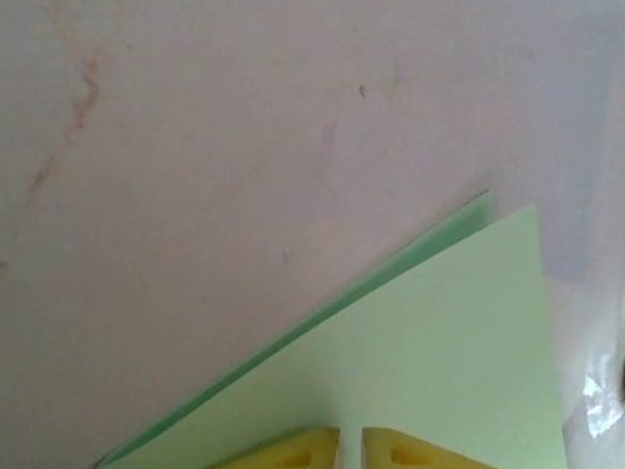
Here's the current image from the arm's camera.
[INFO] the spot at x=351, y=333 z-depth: 3.8 in
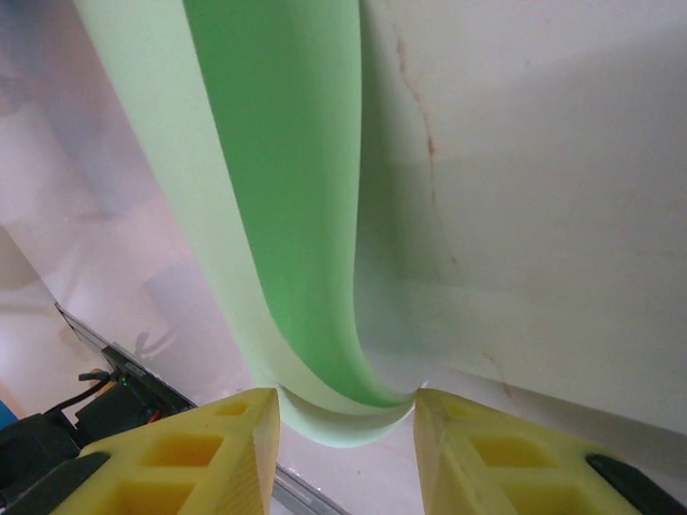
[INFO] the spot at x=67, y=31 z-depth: 5.6 in
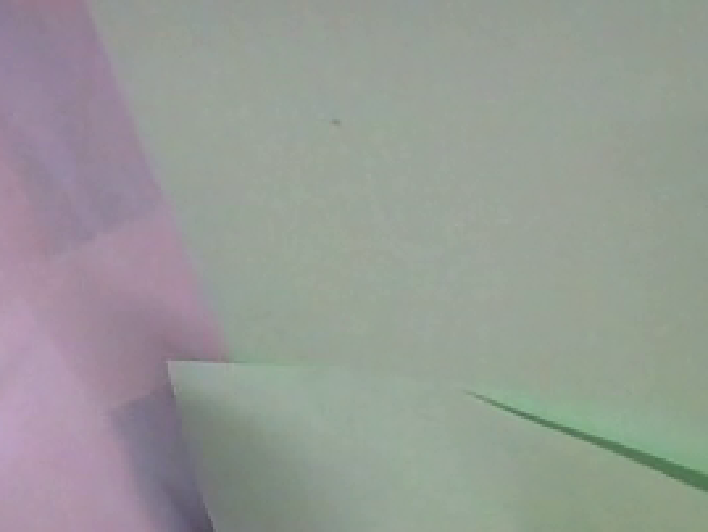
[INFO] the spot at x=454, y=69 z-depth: 2.8 in
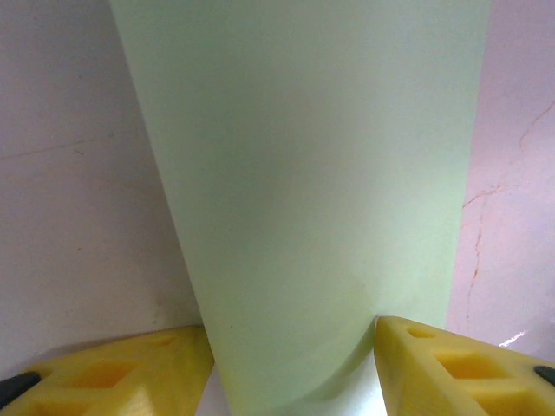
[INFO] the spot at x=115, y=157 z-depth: 2.5 in
